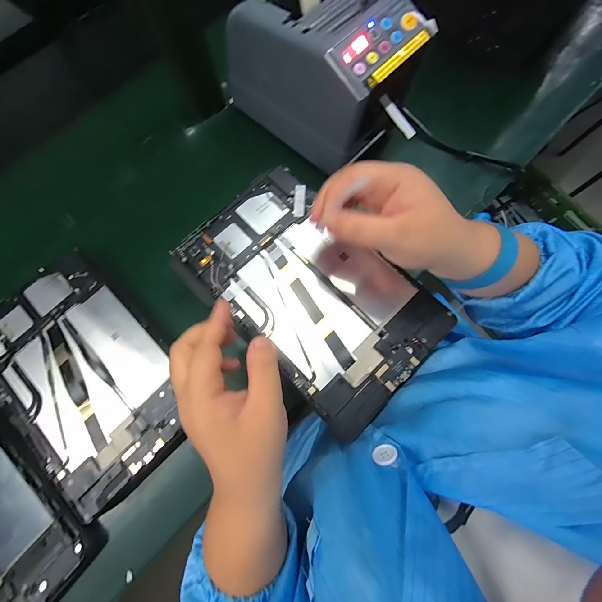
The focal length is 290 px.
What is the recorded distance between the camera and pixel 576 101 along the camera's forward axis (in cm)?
40.6

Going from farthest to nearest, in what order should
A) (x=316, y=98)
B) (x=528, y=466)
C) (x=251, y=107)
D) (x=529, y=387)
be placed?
(x=251, y=107) → (x=316, y=98) → (x=529, y=387) → (x=528, y=466)

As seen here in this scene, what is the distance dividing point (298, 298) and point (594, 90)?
535 mm

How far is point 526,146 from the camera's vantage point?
15.49 inches

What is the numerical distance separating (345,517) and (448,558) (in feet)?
0.216

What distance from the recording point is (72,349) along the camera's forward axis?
11.52 inches

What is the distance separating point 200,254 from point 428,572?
0.926ft

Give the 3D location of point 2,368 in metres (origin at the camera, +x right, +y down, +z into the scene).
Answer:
(-0.305, 0.069, 0.292)

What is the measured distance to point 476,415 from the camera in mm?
198

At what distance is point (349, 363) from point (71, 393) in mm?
270

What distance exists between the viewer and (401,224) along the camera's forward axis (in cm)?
18.7

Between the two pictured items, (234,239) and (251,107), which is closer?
(234,239)

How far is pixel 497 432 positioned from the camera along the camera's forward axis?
0.181 meters

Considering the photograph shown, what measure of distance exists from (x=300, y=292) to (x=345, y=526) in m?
0.180

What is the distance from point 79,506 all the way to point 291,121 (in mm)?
439

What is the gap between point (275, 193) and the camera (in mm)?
300

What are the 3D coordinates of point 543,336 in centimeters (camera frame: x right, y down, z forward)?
(17.7, 2.6, 20.8)

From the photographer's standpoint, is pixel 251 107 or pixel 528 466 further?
pixel 251 107

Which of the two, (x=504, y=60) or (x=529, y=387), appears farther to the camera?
(x=504, y=60)

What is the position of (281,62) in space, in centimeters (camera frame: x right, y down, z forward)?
(-1.9, -23.4, 27.9)

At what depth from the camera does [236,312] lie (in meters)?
0.266

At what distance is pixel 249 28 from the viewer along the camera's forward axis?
0.277m

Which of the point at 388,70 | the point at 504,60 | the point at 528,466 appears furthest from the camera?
the point at 504,60
